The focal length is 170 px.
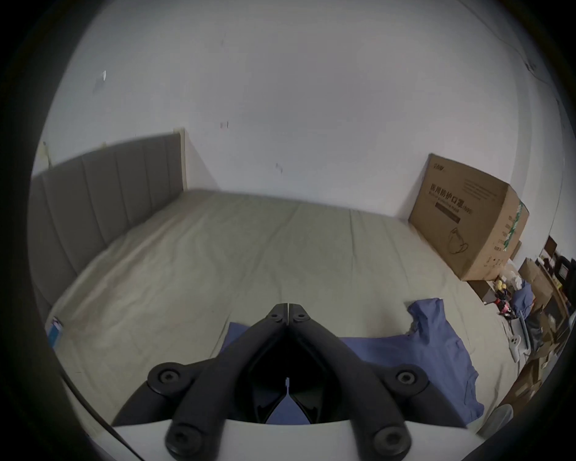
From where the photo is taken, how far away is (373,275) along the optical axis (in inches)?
19.91

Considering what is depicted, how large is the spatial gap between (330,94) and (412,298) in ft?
3.20

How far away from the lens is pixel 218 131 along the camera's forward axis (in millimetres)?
818

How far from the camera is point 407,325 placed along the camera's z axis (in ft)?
1.12

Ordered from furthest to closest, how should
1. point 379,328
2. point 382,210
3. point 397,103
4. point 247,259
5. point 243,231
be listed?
point 382,210 → point 397,103 → point 243,231 → point 247,259 → point 379,328

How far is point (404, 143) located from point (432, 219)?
1.575 ft

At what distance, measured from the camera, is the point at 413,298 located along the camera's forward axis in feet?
1.40

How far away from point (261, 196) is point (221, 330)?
30.61 inches

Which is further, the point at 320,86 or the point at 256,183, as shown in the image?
the point at 256,183

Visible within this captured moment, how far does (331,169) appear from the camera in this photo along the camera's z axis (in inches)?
36.05

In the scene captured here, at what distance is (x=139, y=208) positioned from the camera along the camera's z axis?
57.6 centimetres

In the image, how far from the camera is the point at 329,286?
17.67 inches

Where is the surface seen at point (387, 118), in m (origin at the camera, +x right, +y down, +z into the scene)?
(0.554, -0.627, 0.733)

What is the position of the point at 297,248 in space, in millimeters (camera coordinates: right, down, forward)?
(31, 60, 582)

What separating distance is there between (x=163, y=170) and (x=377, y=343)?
107.4 cm

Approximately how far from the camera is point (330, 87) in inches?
26.84

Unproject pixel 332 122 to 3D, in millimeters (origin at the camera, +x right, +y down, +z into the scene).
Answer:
(232, -570, 783)

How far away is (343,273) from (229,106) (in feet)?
3.17

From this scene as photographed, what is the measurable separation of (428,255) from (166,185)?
1367mm

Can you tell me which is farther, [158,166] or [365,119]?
[365,119]

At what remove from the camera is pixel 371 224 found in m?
0.84

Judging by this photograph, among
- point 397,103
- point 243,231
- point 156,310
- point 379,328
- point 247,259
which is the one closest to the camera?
point 156,310

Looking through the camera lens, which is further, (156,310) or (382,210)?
(382,210)
